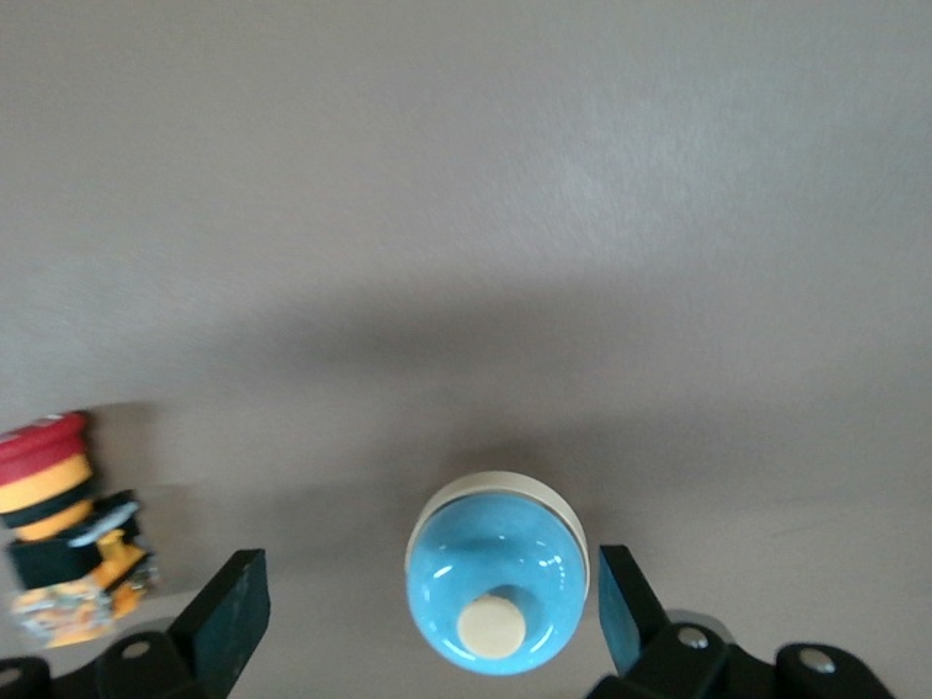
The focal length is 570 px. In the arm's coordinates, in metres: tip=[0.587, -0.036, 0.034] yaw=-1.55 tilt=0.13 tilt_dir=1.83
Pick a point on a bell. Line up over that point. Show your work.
Bell: at (498, 581)
Spot straight below the gripper: (439, 535)
Error right in the image ≈ 0.019 m
Error up in the image ≈ -0.009 m
Image right, in the arm's axes = (cos(yaw), sin(yaw)) = (cos(-1.55), sin(-1.55)) = (0.021, -1.000)
Image up, in the arm's axes = (-sin(yaw), cos(yaw)) = (1.000, 0.021)
Move = error right * image right + error up * image up = 0.019 * (0.021, -1.000) + (-0.009) * (1.000, 0.021) = (-0.009, -0.019) m
Target = tip + move = (0.587, -0.036) + (-0.009, -0.019) = (0.578, -0.055) m
Distance to move = sqrt((-0.009)^2 + (-0.019)^2) = 0.021 m
Lined up already (within 0.02 m)? 0.021 >= 0.02, so no
